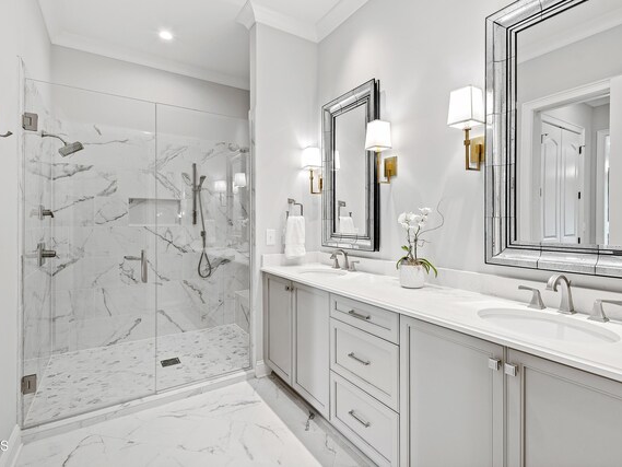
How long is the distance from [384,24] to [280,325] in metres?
2.21

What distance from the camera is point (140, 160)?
8.23ft

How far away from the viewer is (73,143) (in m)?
2.36

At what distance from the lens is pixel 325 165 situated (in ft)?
9.42

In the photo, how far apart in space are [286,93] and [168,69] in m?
1.51

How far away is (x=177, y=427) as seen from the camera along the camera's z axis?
2.06m

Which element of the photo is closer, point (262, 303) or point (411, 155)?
point (411, 155)

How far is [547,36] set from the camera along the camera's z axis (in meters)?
1.46

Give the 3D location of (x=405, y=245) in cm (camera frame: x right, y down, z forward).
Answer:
(59, 8, 215)

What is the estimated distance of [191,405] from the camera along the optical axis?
2303mm

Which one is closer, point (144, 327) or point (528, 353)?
point (528, 353)

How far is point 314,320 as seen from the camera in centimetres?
207

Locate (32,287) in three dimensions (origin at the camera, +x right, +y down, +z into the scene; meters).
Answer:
(-1.64, 0.32, 2.10)

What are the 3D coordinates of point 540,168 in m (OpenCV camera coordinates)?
(1.03, -0.29, 1.51)

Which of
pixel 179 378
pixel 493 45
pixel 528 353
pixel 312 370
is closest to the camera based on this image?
pixel 528 353

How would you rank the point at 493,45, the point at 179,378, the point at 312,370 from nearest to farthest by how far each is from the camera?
the point at 493,45, the point at 312,370, the point at 179,378

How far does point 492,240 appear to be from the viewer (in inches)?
65.1

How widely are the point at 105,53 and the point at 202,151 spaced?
162cm

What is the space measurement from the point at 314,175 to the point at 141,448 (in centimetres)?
218

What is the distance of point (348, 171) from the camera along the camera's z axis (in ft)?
8.68

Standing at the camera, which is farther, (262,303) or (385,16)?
(262,303)

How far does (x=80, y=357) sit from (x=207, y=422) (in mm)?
1091

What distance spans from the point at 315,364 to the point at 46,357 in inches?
70.0
